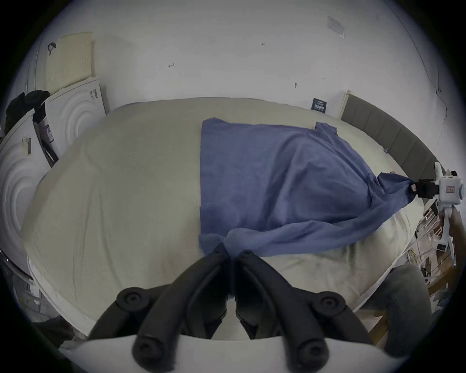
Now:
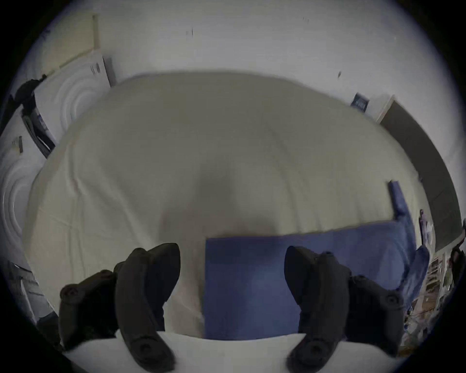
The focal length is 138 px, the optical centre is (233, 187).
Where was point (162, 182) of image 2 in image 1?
[169, 153]
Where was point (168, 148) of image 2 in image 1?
[170, 141]
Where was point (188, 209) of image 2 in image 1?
[186, 161]
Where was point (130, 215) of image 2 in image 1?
[148, 169]
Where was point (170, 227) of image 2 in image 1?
[175, 169]
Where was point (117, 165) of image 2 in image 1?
[135, 151]
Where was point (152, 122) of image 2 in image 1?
[156, 131]
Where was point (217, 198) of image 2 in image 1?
[202, 156]
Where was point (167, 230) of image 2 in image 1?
[173, 171]
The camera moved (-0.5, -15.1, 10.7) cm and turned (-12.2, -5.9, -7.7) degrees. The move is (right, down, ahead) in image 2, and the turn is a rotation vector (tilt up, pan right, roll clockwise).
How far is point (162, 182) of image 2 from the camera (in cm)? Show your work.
In image 1: (169, 153)
Lens distortion: too large to triangulate
Depth ≈ 17.7 cm
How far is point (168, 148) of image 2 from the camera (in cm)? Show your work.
In image 1: (170, 141)
Lens distortion: too large to triangulate
Depth ≈ 21.1 cm
